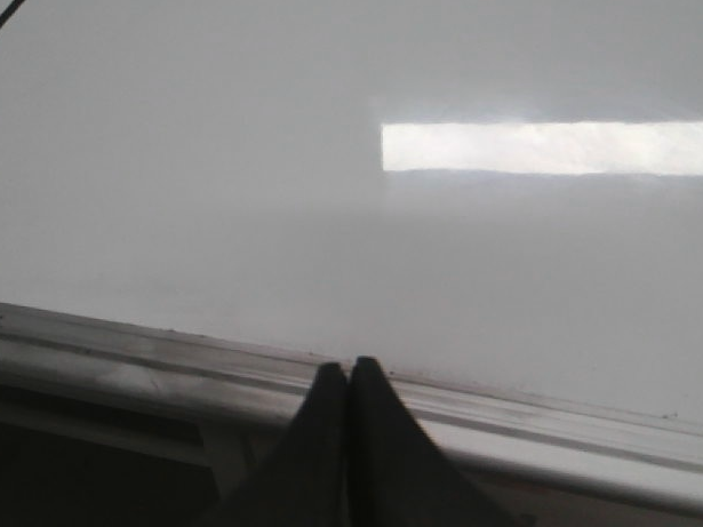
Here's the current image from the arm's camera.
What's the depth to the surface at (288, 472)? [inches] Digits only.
2.9
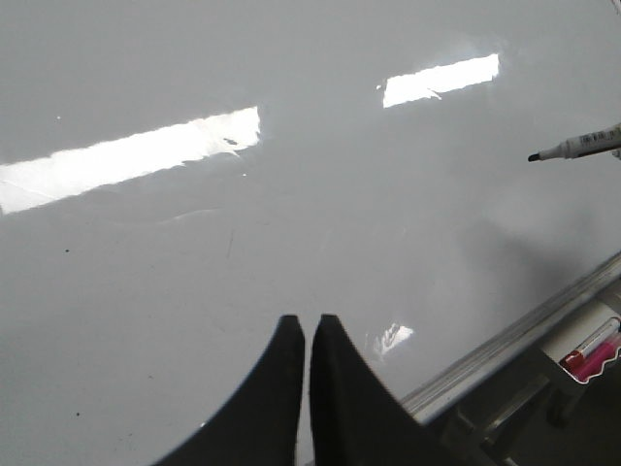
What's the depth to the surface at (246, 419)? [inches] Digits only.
2.8
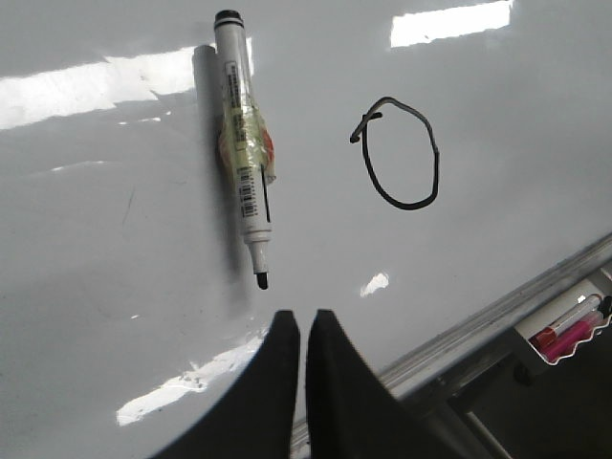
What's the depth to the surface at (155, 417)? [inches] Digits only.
7.7
